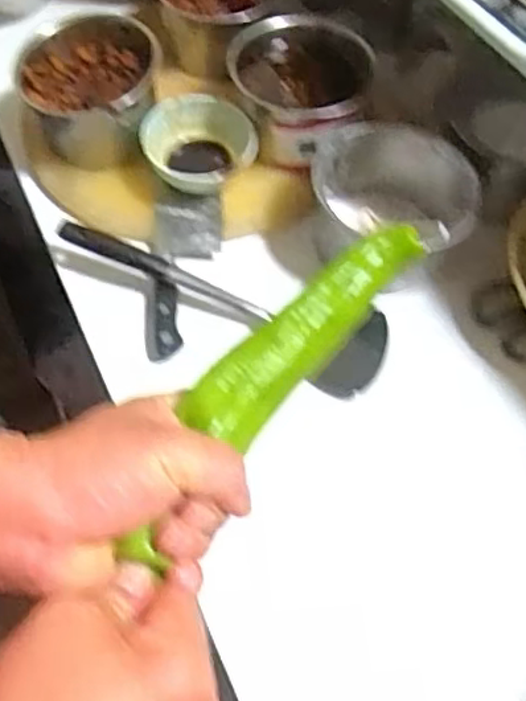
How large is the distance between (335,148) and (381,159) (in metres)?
0.047

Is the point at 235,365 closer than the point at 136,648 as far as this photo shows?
No

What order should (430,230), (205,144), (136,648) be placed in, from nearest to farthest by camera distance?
(136,648)
(430,230)
(205,144)

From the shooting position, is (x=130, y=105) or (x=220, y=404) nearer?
(x=220, y=404)

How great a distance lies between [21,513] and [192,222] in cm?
49.4

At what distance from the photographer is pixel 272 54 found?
81.7 centimetres

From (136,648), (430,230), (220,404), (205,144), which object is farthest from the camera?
(205,144)

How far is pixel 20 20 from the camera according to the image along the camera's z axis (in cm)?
93.5

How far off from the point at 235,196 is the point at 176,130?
0.099 metres

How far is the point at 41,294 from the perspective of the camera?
3.919ft

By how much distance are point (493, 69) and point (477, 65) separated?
18mm

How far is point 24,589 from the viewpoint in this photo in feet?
1.089

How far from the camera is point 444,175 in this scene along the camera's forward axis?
72.4 cm

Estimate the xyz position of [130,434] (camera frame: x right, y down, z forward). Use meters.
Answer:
(-0.062, 0.036, 0.350)

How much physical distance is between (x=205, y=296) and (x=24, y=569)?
0.435 metres

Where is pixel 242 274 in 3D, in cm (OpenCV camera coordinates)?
(-2.3, -8.3, 78.5)

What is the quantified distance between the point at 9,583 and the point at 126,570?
50 millimetres

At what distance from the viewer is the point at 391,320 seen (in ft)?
2.508

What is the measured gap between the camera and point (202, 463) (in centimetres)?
34.9

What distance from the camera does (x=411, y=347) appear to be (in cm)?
75.2

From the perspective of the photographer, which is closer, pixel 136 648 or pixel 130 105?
pixel 136 648

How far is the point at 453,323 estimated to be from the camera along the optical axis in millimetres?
760

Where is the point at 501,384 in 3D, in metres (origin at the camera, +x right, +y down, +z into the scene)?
(0.220, 0.025, 0.744)
